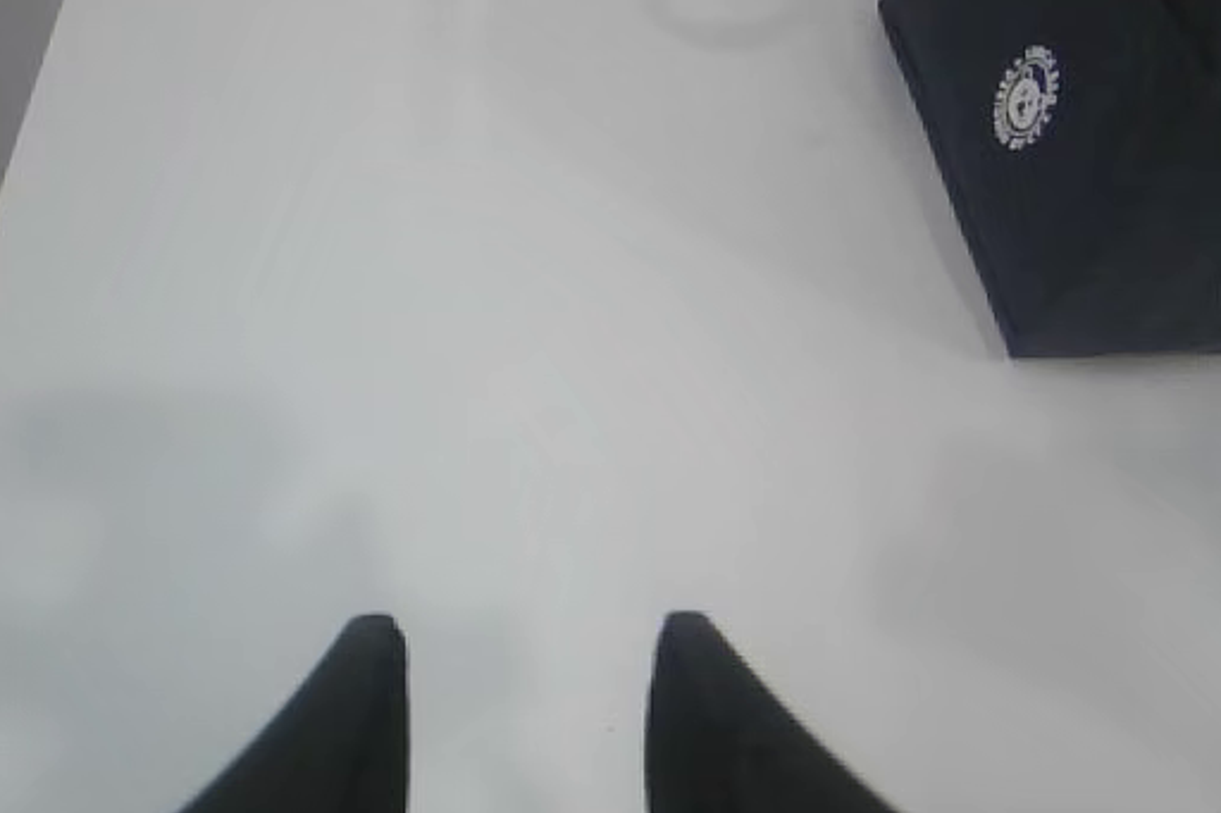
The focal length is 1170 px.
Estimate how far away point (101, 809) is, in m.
0.356
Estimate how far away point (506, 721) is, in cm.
36.1
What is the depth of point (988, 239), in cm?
43.7
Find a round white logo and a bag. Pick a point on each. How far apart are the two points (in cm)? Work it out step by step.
Round white logo: at (1031, 87), depth ≈ 40.5 cm
Bag: at (1071, 8), depth ≈ 37.8 cm
Offset in the image plane ≈ 1.8 cm
Depth offset = 40.5 − 37.8 = 2.7 cm
Total distance = √(offset in the image plane² + depth offset²) = √(1.8² + 2.7²) = 3.2 cm
